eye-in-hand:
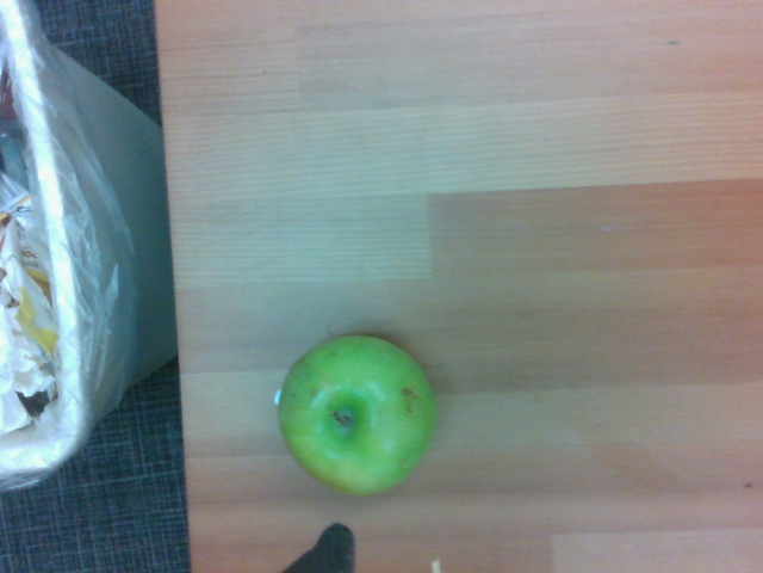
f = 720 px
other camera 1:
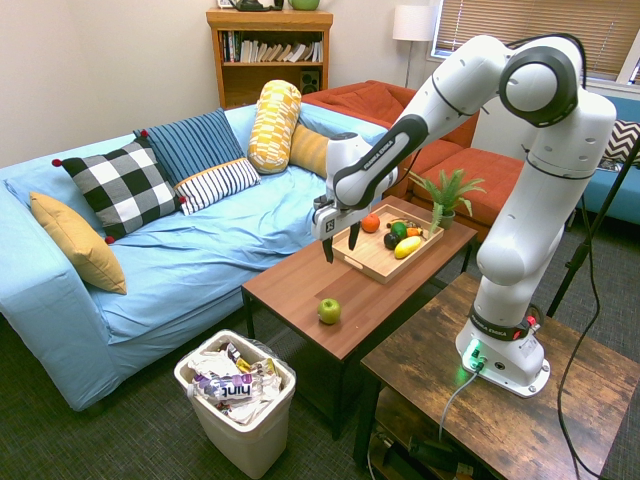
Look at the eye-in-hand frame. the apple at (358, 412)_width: 67 millimetres.
